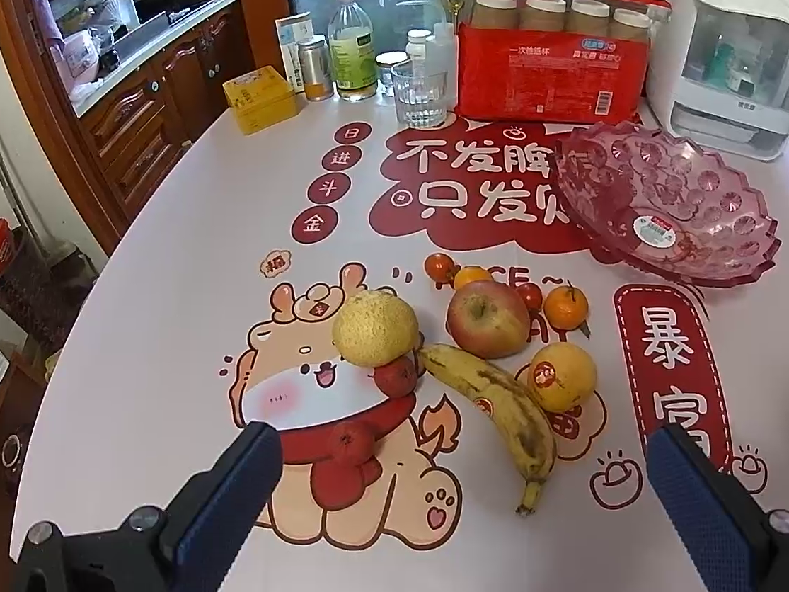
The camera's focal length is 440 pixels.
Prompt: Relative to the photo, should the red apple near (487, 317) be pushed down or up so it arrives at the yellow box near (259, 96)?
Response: up

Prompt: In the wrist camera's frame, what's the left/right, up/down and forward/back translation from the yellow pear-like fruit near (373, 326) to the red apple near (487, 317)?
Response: right 83 millimeters; up 6 millimeters; forward 25 millimeters

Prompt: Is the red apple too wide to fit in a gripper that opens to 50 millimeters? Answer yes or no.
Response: yes

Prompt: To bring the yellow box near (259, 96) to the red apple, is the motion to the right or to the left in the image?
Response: right

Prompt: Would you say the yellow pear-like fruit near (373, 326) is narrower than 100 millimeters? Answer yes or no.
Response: yes

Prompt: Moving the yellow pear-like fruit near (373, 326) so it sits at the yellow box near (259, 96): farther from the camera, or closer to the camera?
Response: farther

